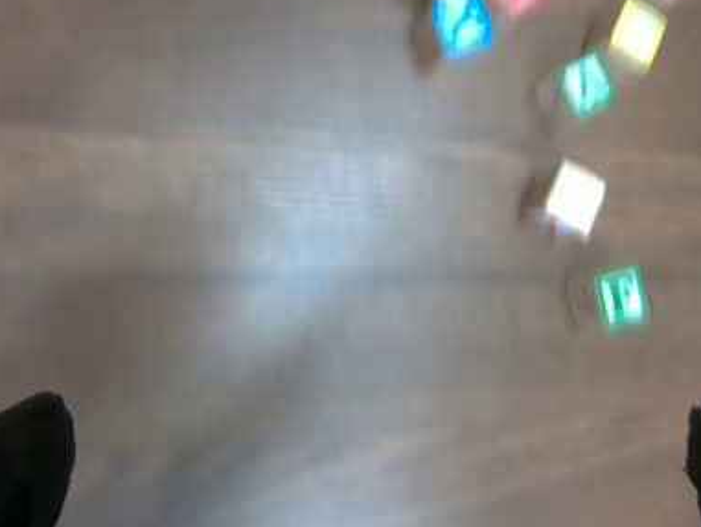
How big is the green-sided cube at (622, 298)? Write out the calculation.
True size ≈ 3.1 cm
Edge pixels: (616, 271), (629, 325)
Size in pixels = √((629 - 616)² + (325 - 271)²) = 56 px
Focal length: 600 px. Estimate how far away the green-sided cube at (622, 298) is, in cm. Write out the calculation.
Depth = focal length · true size / size in pixels = 600 · 3.1 / 56 = 33.2 cm
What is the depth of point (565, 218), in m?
0.33
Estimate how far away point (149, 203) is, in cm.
30.6
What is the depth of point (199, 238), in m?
0.31
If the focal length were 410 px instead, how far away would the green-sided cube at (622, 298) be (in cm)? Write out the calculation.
Depth = focal length · true size / size in pixels = 410 · 3.1 / 56 = 22.7 cm
